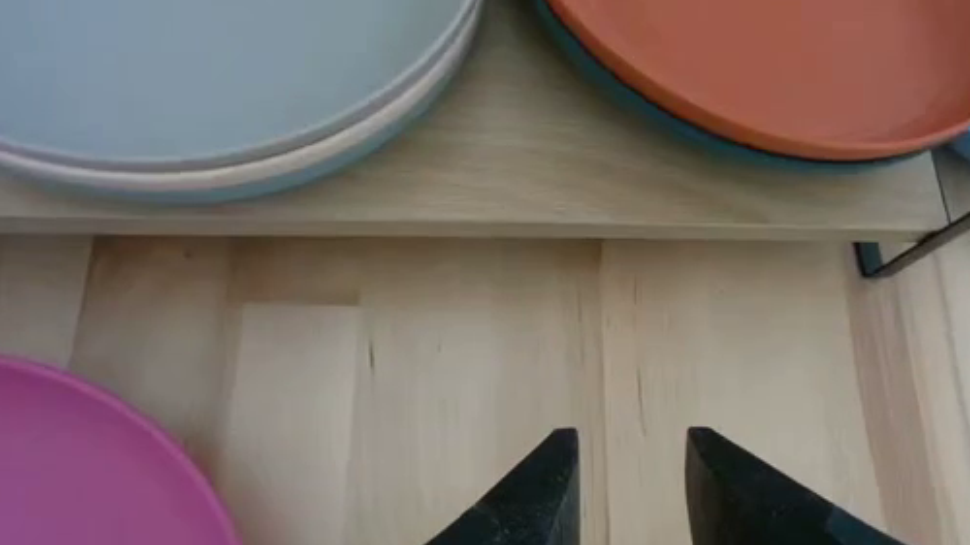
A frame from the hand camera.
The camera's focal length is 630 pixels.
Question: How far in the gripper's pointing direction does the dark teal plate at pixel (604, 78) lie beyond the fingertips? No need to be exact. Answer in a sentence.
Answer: Along the tool axis, the dark teal plate at pixel (604, 78) sits beyond the tool tip by 12 cm.

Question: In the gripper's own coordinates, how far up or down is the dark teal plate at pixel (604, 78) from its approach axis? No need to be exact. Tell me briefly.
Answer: The gripper should go 6 cm up.

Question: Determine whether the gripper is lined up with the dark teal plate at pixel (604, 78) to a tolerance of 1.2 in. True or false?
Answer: false

